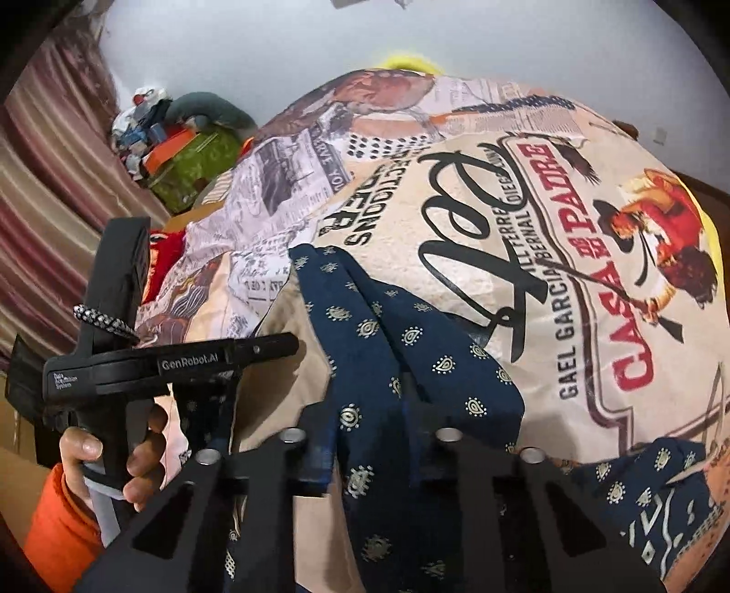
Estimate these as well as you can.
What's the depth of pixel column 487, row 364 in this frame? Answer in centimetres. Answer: 13 cm
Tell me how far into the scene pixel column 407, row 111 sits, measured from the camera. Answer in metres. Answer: 0.36 m
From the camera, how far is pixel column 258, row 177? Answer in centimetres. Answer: 42 cm
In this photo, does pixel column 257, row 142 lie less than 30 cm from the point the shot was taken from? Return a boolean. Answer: False
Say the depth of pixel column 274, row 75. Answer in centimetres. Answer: 96 cm
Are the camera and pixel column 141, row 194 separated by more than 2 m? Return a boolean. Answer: False
